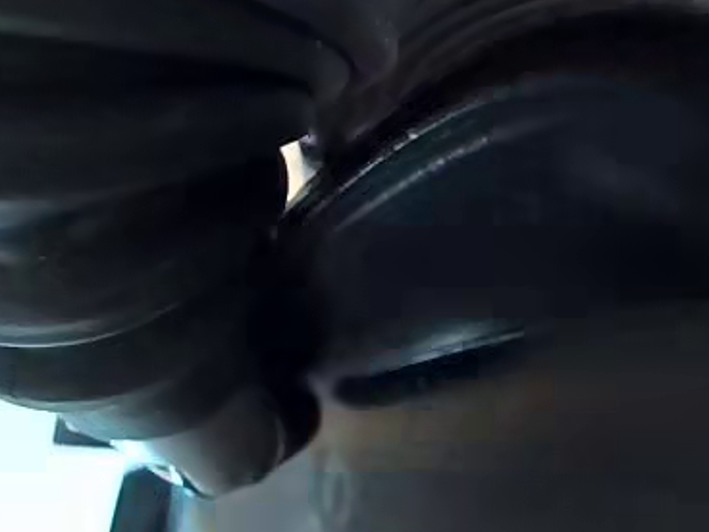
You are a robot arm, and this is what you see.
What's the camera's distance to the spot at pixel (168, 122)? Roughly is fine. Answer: 60 mm
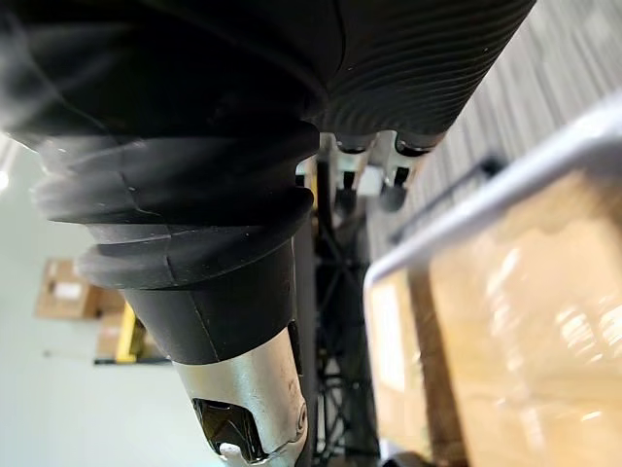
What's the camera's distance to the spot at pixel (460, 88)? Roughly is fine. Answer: 80 mm
